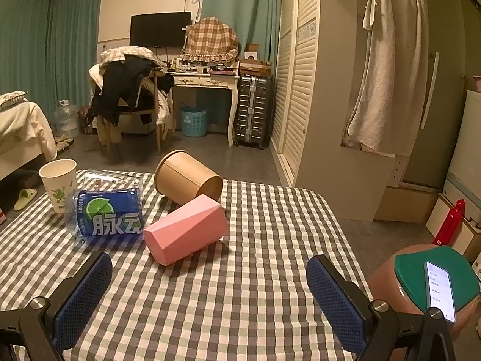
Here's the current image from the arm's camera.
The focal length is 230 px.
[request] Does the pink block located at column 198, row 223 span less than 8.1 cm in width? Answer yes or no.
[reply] yes
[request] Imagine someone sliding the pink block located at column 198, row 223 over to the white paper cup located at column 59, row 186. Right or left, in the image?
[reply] left
